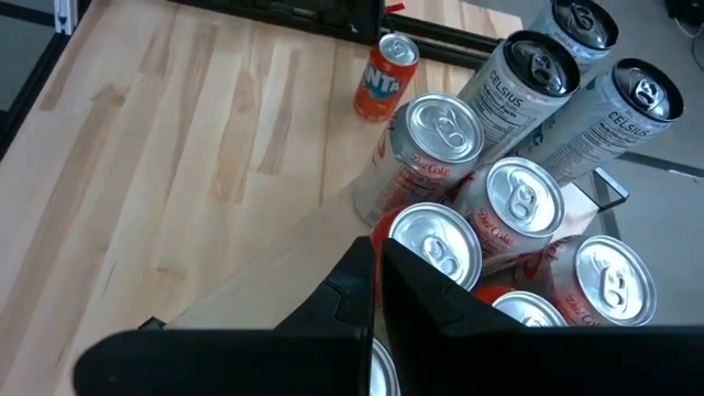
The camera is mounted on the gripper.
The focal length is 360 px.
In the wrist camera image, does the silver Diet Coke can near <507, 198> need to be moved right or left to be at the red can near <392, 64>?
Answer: Left.
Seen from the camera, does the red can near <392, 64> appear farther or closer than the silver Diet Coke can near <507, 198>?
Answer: Farther.
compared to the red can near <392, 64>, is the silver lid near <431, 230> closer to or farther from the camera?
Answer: Closer.
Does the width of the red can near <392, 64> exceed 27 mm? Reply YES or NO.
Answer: YES.
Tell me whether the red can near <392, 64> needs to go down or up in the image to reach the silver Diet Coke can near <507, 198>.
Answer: Down.
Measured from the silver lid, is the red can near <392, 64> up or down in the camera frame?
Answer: Up.
